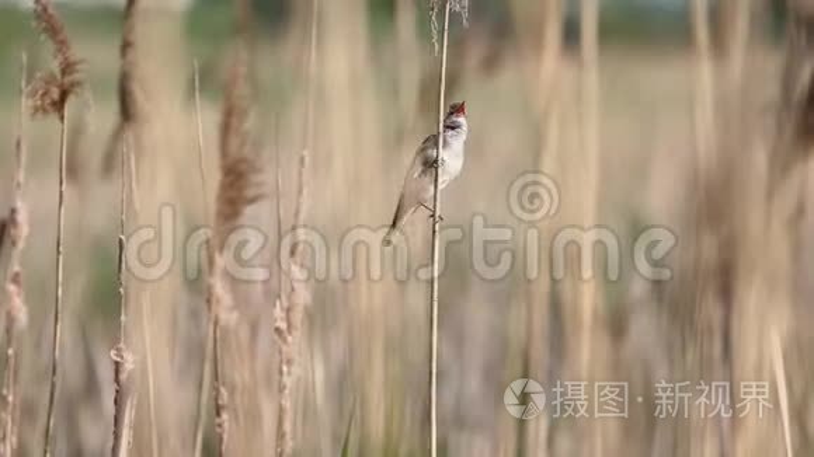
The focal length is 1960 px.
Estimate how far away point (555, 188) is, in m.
2.511
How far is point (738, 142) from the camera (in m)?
2.242
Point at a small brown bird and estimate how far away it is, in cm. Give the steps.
Location: (428, 167)
Opposite edges: (385, 246), (465, 103)
Apparent size = sqrt((465 - 385)^2 + (246 - 103)^2) = 164 px
Physical size: about 18.0 cm
Depth = focal length * physical size / apparent size = 1960 * 18.0 / 164 = 215.1 cm
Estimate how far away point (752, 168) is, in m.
2.256
